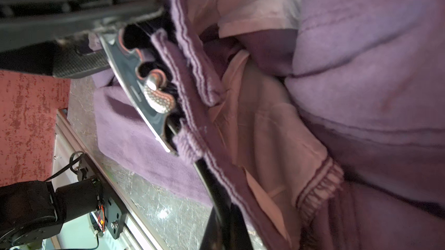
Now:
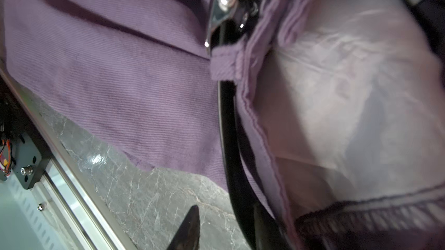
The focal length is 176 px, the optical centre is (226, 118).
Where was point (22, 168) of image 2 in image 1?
[111, 224]
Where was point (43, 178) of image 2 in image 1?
[124, 229]
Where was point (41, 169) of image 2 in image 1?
[122, 222]
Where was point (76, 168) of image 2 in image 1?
[142, 217]
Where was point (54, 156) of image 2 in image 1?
[129, 211]
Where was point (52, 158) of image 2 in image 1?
[127, 212]
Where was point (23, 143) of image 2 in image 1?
[110, 205]
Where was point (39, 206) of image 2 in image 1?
out of view
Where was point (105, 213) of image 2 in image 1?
[165, 248]
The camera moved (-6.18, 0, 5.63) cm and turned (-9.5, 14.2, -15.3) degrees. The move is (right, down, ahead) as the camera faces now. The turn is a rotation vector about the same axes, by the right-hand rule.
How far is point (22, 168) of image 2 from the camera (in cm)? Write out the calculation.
Same point in image 1: (111, 224)
Lens distortion: small, but non-square pixels can throw off triangulation
Depth by eye ~ 23.5 cm
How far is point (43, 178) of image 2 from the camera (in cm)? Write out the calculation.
Same point in image 1: (124, 229)
Lens distortion: small, but non-square pixels can throw off triangulation
Depth by eye ~ 24.7 cm
